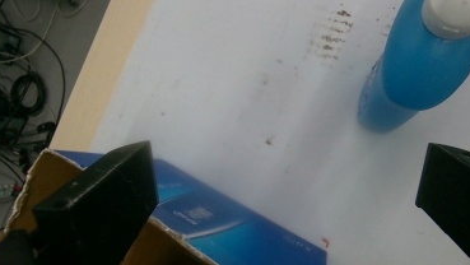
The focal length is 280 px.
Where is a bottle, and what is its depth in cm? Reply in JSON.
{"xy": [443, 24], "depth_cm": 13.8}
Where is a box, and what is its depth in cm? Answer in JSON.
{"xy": [210, 249], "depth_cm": 19.9}
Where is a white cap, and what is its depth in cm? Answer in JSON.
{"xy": [457, 10], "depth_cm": 13.2}
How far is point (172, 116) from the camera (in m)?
0.382
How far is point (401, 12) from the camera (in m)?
0.169
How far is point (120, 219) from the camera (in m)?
0.075
